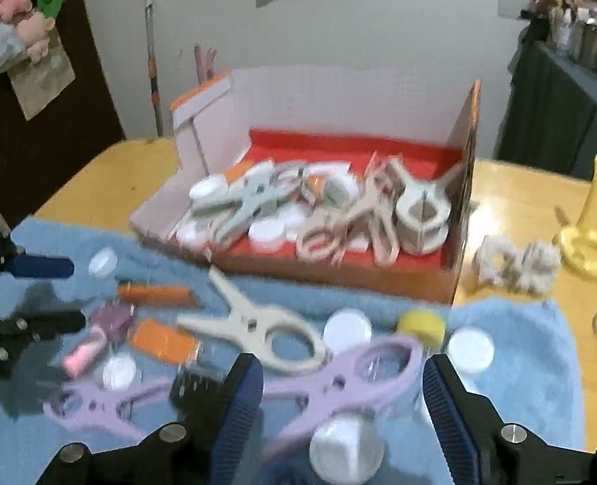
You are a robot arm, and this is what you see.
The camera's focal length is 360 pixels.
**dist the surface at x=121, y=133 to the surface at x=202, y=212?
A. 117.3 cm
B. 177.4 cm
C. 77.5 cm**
B

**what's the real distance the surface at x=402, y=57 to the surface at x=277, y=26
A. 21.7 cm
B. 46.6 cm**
B

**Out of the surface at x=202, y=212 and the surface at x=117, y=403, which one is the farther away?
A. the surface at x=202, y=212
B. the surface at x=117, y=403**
A

